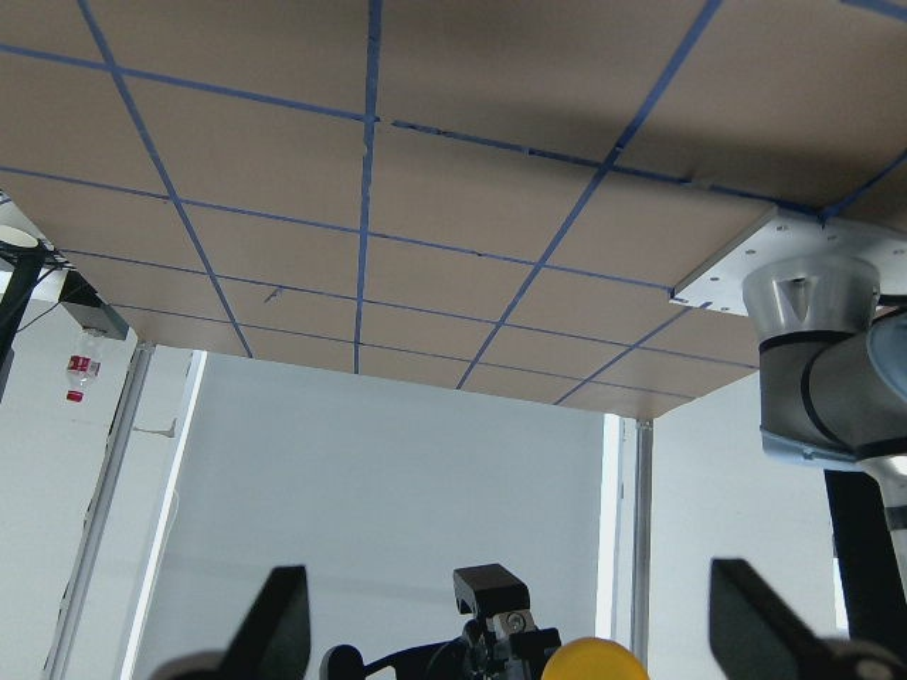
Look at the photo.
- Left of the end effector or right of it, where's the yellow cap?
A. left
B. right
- B.
